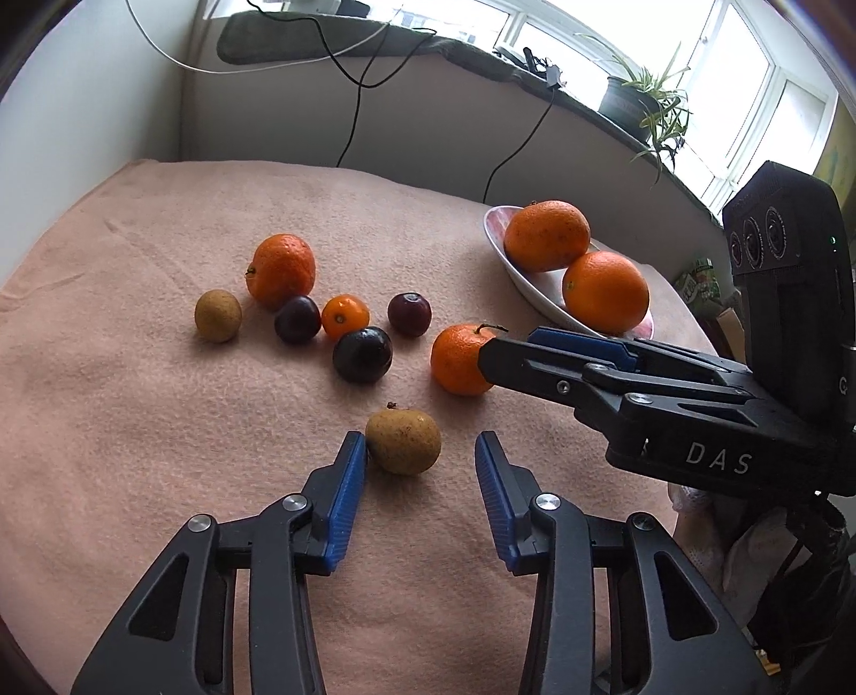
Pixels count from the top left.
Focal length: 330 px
If something struck the peach cloth at pixel (197, 425) on its right as seen in the photo, would the peach cloth at pixel (197, 425) move toward the edge or the middle of the frame?

the edge

With the camera held level facing south, which way from centre lies the peach cloth at pixel (197, 425), east or west?

east

